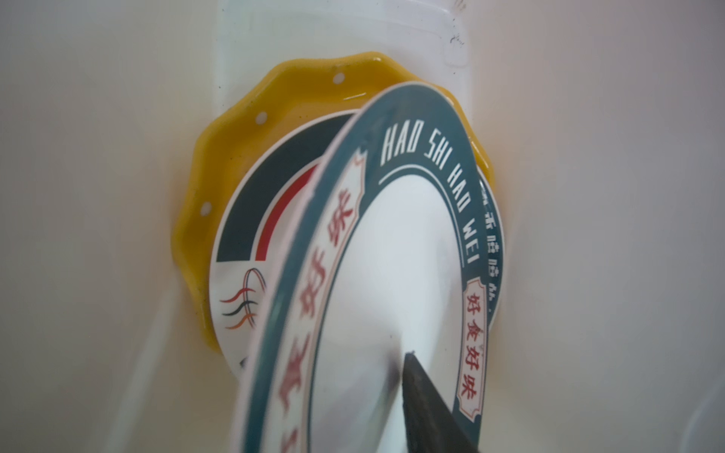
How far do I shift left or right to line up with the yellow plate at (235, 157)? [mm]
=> My estimate is 65 mm left.
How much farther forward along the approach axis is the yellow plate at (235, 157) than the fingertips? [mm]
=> About 70 mm along the axis.
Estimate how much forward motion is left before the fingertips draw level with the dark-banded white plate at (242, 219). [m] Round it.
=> About 0.05 m, forward only.
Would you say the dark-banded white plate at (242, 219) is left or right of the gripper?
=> It's left for the dark-banded white plate at (242, 219).
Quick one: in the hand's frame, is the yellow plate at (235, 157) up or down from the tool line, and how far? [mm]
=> The gripper should go 57 mm up.
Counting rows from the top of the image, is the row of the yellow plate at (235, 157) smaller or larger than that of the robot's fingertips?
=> The row number is smaller for the yellow plate at (235, 157).
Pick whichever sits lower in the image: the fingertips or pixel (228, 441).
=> In the image, pixel (228, 441) appears lower than the fingertips.
